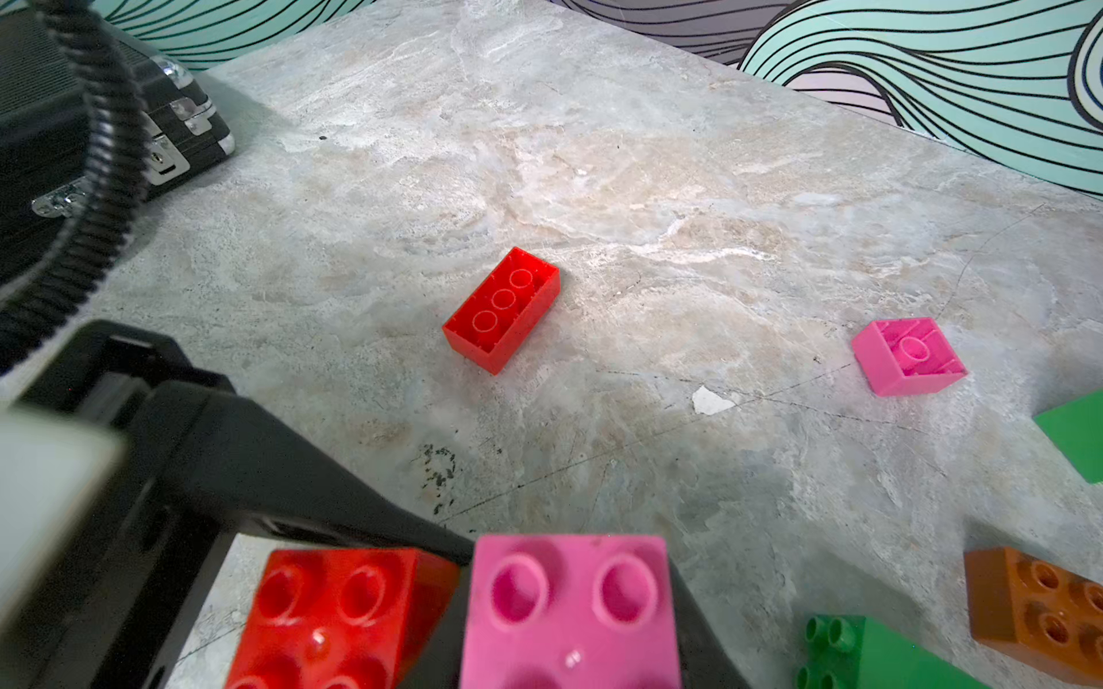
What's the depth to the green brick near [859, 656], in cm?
12 cm.
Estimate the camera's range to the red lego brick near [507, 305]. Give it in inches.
Close to 8 in.
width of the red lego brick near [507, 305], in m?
Probably around 0.04 m.
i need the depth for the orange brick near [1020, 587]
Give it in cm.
The orange brick near [1020, 587] sits about 14 cm away.
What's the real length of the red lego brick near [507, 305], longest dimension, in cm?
Best guess, 7 cm.
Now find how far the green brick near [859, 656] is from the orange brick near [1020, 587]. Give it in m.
Somewhere around 0.08 m.
